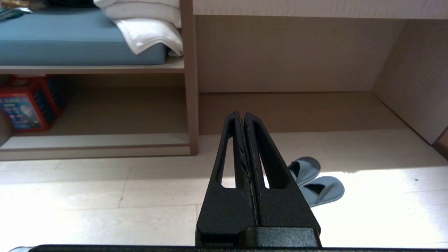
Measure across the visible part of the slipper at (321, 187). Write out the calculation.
True size ≈ 10.0 cm
Endpoints: (317, 178), (329, 202)
Size in pixels = √((329 - 317)² + (202 - 178)²) = 27 px
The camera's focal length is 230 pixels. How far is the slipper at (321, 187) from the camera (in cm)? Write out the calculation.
Distance = focal length · true size / size in pixels = 230 · 10.0 / 27 = 85.2 cm
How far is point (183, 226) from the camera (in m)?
0.80
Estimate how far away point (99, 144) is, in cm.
96.9
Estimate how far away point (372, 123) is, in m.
1.25
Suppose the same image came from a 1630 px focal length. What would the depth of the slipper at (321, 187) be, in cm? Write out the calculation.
Distance = focal length · true size / size in pixels = 1630 · 10.0 / 27 = 603.7 cm
